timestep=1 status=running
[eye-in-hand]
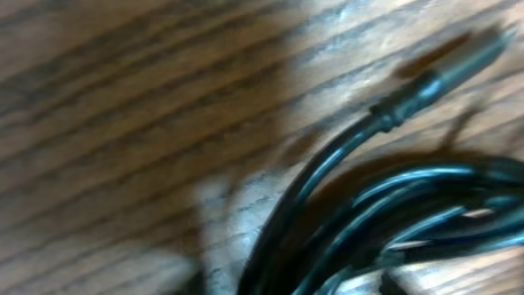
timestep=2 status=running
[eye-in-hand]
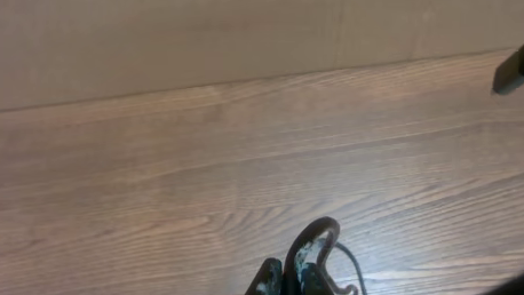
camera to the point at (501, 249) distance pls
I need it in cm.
~52.2 cm
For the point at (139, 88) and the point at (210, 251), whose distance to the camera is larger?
The point at (139, 88)
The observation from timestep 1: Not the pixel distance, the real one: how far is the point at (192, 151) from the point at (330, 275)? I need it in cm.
~4.6 cm
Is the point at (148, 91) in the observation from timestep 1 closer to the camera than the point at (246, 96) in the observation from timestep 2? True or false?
True
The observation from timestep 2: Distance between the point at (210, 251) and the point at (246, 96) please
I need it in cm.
~28.5 cm
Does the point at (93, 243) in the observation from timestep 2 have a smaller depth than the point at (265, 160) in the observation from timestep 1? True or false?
False
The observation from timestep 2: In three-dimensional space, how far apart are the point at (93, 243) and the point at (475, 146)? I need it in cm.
~64.2 cm
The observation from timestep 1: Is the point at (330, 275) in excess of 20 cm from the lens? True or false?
False
